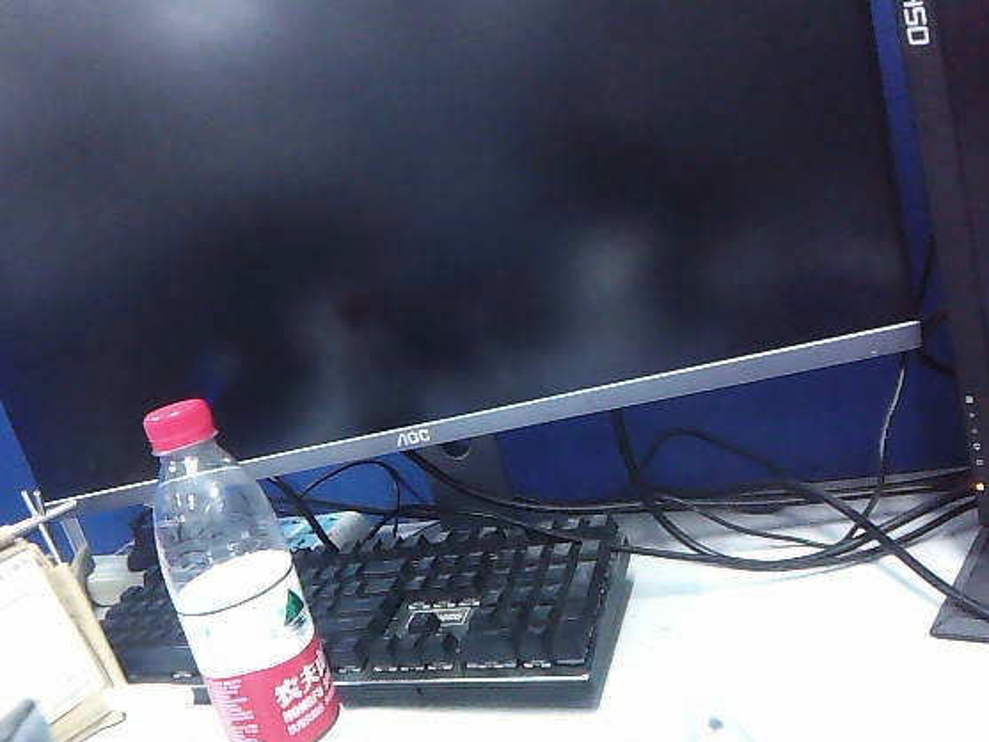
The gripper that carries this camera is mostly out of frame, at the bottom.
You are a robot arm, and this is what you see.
Horizontally, the keyboard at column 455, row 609 is offset from the gripper to the right.
Horizontally, the red-capped bottle is offset from the gripper to the left.
Projected onto the approach axis, the distance from the fingertips to the keyboard comes to 12.1 inches.
The forward offset of the red-capped bottle from the gripper's fingertips along the tool axis is 9.4 inches.
